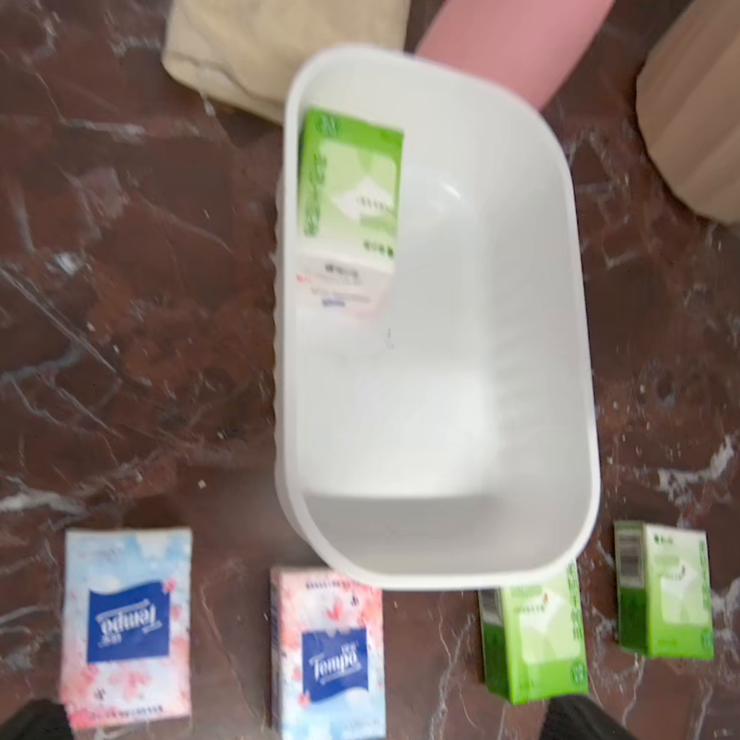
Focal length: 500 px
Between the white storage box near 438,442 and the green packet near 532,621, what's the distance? 10.4 centimeters
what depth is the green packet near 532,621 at 26.7 centimeters
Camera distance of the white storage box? 29.6 centimeters
